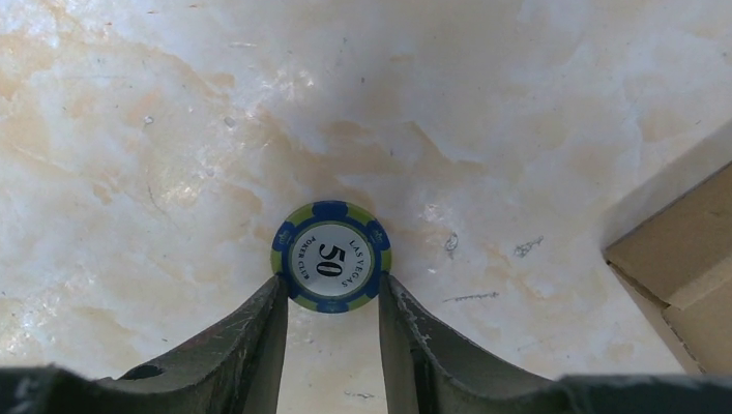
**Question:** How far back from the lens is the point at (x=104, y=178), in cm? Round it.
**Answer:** 14 centimeters

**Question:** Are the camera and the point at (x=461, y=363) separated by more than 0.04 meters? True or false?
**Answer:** true

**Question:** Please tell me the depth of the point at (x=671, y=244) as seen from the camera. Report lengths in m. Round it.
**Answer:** 0.14 meters

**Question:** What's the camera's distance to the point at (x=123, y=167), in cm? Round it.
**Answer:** 14 centimeters

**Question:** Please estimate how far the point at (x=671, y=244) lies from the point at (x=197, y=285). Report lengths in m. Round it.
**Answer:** 0.15 meters

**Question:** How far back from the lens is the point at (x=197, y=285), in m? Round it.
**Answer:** 0.15 meters

